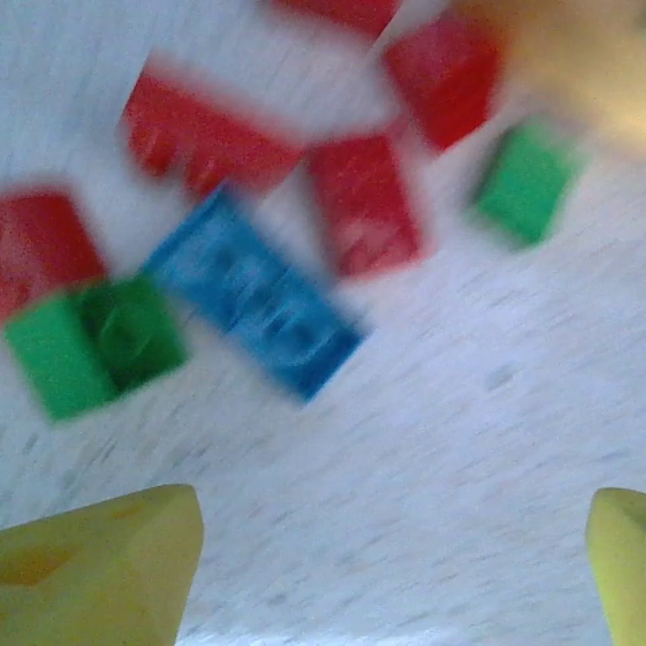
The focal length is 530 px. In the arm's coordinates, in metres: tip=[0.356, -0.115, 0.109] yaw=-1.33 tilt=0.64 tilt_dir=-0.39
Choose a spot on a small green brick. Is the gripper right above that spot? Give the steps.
Small green brick: pixel (534, 168)
Spot straight below the gripper: (283, 427)
Offset right in the image: about 0.094 m
Offset up in the image: about 0.098 m
Image right, in the arm's axes = (cos(yaw), sin(yaw)) = (cos(-1.33), sin(-1.33)) = (0.238, -0.971)
Image up, in the arm's axes = (-sin(yaw), cos(yaw)) = (0.971, 0.238)
Move = offset right * image right + offset up * image up = 0.094 * (0.238, -0.971) + 0.098 * (0.971, 0.238) = (0.118, -0.068) m
New position = tip + move = (0.356, -0.115) + (0.118, -0.068) = (0.474, -0.183) m
Length of the move = sqrt(0.118^2 + (-0.068)^2) = 0.136 m
Lined up (within 0.02 m)? 0.136 >= 0.02, so no
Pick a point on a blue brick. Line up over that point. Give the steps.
Blue brick: pixel (217, 263)
Spot straight below the gripper: (283, 427)
Offset right in the image: about -0.024 m
Offset up in the image: about 0.053 m
Image right, in the arm's axes = (cos(yaw), sin(yaw)) = (cos(-1.33), sin(-1.33)) = (0.238, -0.971)
Image up, in the arm's axes = (-sin(yaw), cos(yaw)) = (0.971, 0.238)
Move = offset right * image right + offset up * image up = -0.024 * (0.238, -0.971) + 0.053 * (0.971, 0.238) = (0.046, 0.036) m
New position = tip + move = (0.356, -0.115) + (0.046, 0.036) = (0.402, -0.079) m
Length of the move = sqrt(0.046^2 + 0.036^2) = 0.058 m
Lined up before the move (within 0.02 m)? 0.058 >= 0.02, so no
